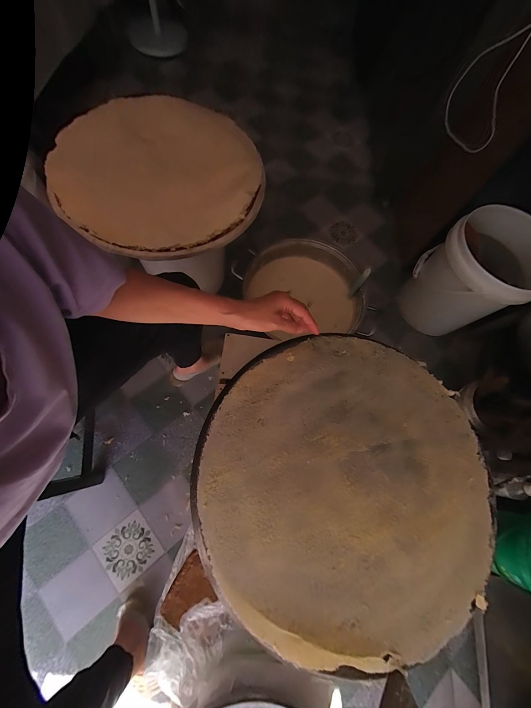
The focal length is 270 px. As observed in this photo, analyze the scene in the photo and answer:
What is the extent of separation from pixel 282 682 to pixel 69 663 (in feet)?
1.815

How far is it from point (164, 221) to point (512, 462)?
108.5 cm

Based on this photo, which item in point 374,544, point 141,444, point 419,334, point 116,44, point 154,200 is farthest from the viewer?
point 116,44

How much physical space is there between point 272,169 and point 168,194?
0.832m

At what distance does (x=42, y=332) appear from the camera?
26.4 cm

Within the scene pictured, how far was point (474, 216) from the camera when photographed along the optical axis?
84.1 centimetres

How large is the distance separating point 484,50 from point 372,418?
2.857ft

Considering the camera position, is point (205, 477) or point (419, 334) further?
point (419, 334)

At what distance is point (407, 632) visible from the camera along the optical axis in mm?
380

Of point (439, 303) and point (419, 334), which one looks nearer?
point (439, 303)

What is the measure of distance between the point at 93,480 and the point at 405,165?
65.18 inches

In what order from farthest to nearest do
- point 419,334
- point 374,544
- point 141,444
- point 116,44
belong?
point 116,44 → point 419,334 → point 141,444 → point 374,544

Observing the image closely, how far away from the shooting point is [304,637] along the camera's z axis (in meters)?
0.366

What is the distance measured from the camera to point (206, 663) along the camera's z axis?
0.436 meters

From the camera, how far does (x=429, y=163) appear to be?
1.104m

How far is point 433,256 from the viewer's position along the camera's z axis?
0.918 metres

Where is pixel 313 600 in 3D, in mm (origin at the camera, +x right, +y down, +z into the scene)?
(67, 344, 378)

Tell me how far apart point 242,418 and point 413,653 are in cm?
40.0

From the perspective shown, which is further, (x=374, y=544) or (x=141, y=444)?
(x=141, y=444)

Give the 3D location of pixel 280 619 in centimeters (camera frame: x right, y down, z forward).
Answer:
(2.0, 36.3, 37.0)

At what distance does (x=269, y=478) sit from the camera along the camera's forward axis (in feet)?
1.376

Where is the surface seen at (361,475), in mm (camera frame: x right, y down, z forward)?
(154, 194, 431)

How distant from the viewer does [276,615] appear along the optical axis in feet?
1.214
